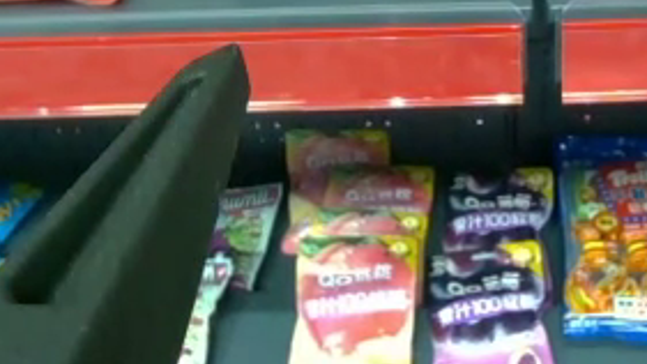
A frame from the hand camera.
<question>How much further from the lens than the spot at pixel 609,44 is the spot at pixel 321,240? [m] Answer in JSON.</question>
<answer>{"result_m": 0.412}</answer>
<question>How much further from the lens than the spot at pixel 431,8 is the spot at pixel 397,231? [m] Answer in JSON.</question>
<answer>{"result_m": 0.386}</answer>
<question>How far is it from the spot at pixel 440,231 over to the spot at pixel 397,231? [m] Answer in JSON.</question>
<answer>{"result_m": 0.050}</answer>
<question>how far apart the spot at pixel 431,8 and the spot at pixel 493,173
[m] Answer in JSON.</question>
<answer>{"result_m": 0.458}</answer>
<question>Is it more than 0.35 m from the camera to the spot at pixel 530,137? Answer in JSON.</question>
<answer>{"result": true}</answer>
